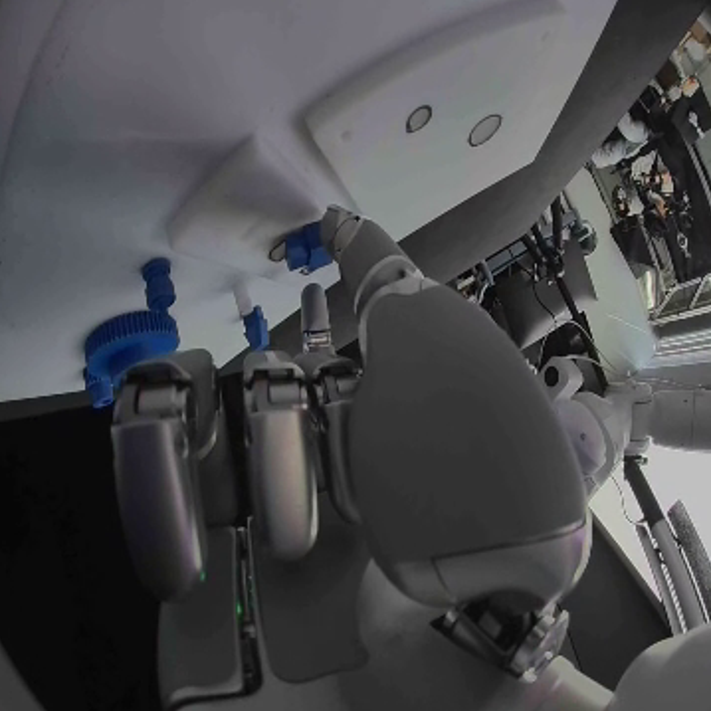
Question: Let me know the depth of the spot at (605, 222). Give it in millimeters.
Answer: 1970 mm

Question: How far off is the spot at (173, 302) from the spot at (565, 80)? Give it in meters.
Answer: 0.234 m

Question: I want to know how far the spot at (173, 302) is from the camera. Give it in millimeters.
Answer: 106 mm

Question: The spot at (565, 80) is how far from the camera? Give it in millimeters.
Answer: 89 mm

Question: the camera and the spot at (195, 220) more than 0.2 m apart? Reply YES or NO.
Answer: NO

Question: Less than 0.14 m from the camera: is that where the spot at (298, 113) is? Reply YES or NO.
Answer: YES

